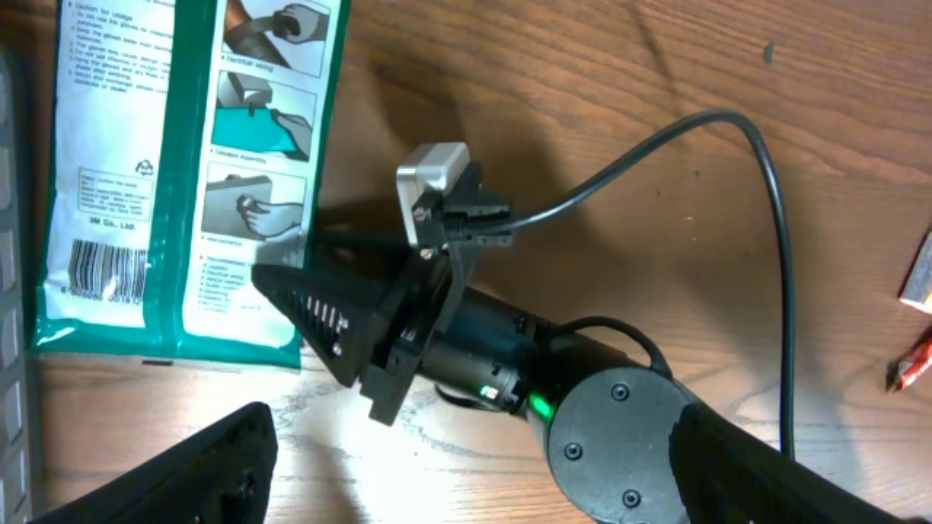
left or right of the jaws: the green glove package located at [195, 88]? left
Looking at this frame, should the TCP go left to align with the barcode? yes
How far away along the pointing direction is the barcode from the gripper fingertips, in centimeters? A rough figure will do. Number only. 16
